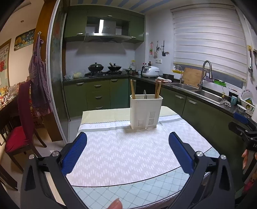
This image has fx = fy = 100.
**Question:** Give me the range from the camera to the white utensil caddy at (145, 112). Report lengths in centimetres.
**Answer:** 43.8

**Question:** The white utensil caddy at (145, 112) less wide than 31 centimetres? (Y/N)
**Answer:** Y

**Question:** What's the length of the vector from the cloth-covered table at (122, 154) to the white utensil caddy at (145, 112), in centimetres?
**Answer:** 21.1

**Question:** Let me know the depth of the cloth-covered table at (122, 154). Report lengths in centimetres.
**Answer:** 33.0

